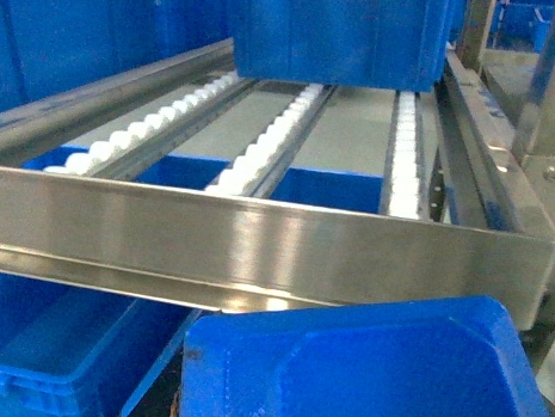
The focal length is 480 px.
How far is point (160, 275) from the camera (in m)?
0.364
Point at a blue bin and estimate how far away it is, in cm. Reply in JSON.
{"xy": [407, 403], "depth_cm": 6.2}
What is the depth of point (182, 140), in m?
0.605
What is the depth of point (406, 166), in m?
0.457
